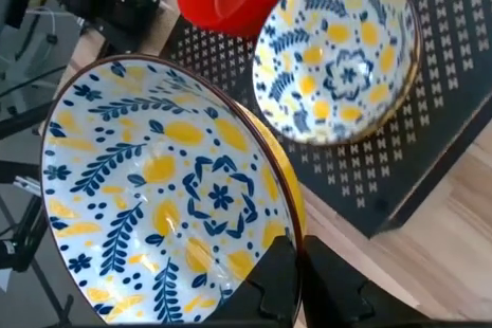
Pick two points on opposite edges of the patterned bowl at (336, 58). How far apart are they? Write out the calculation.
True size ≈ 11.9 cm
Edges: (253, 72), (416, 72)
Size in pixels = 416 - 253 = 163 px
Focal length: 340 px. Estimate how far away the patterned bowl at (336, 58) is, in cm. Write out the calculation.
Depth = focal length * true size / size in pixels = 340 * 11.9 / 163 = 24.8 cm
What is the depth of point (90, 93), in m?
0.131
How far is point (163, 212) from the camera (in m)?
0.171
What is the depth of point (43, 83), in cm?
246.2
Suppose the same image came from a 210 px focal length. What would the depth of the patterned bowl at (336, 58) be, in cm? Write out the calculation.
Depth = focal length * true size / size in pixels = 210 * 11.9 / 163 = 15.3 cm
